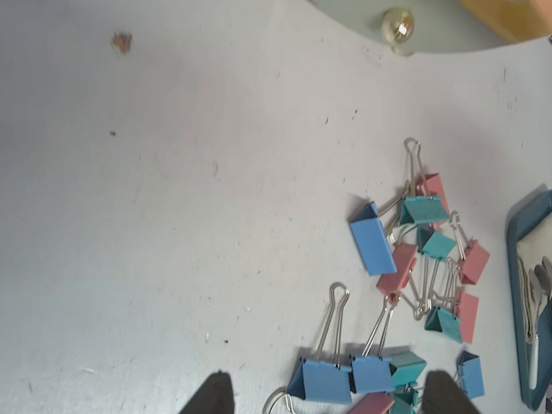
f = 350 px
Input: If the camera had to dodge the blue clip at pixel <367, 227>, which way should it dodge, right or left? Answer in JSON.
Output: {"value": "left"}
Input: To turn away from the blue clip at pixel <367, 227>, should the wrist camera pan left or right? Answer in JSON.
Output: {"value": "left"}
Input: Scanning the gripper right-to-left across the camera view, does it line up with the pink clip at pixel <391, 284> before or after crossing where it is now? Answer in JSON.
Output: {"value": "before"}
